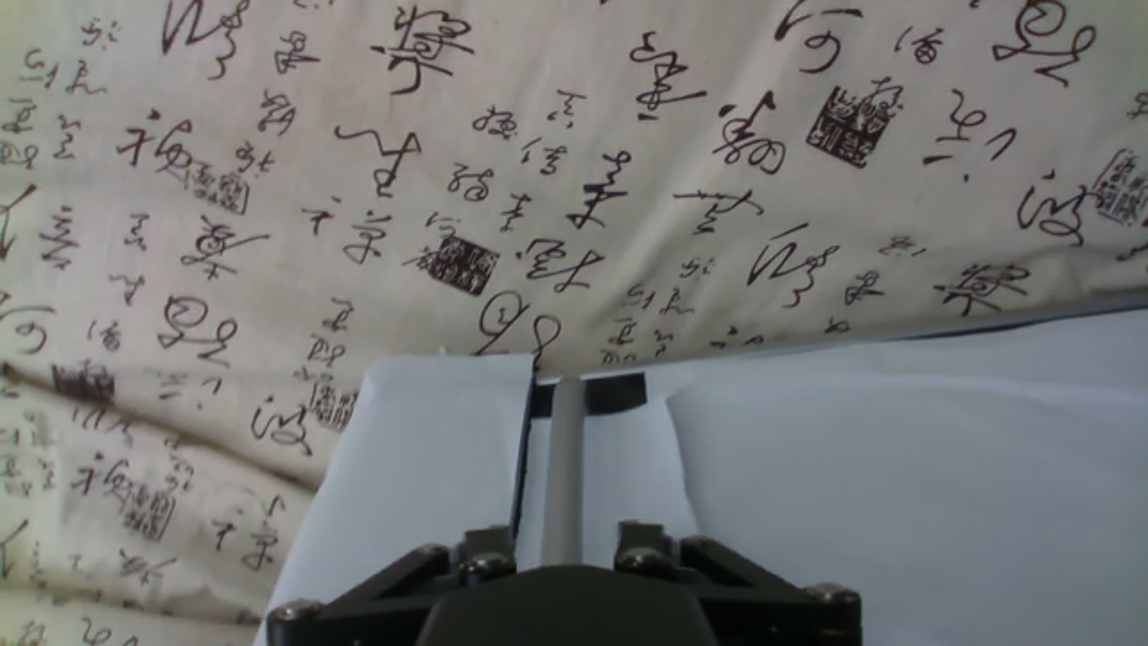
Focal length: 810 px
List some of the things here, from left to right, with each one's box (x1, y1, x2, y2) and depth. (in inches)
- white paper sheet: [271, 355, 533, 607]; 14.1 in
- white paper sheet: [517, 400, 698, 569]; 13.5 in
- black strip: [529, 373, 648, 418]; 15.4 in
- white paper sheet: [669, 312, 1148, 646]; 12.2 in

